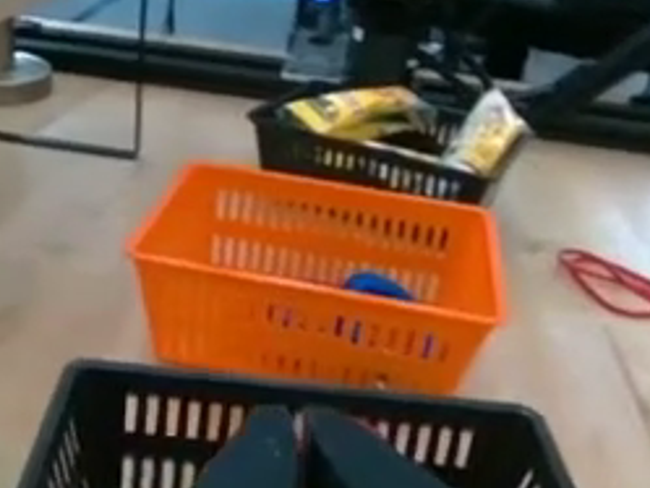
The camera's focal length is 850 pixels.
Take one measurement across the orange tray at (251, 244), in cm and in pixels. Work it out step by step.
Actual size ~ 15.4 cm
Edge pixels: (132, 257), (503, 300)
Size in the image = sqrt((503 - 132)**2 + (300 - 257)**2) = 373 px
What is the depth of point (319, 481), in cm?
9.0
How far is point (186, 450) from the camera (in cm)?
29.2
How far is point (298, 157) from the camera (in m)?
0.53
